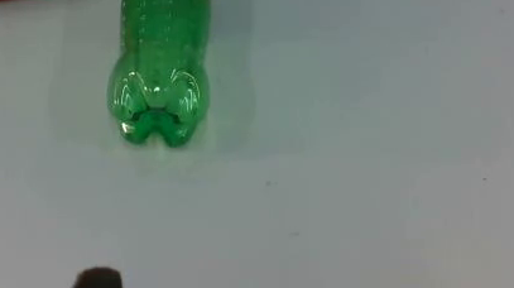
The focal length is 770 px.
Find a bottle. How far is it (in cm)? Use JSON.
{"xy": [159, 81], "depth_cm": 45.4}
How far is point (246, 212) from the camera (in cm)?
45.2
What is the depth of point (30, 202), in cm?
46.4
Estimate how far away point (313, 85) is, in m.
0.51
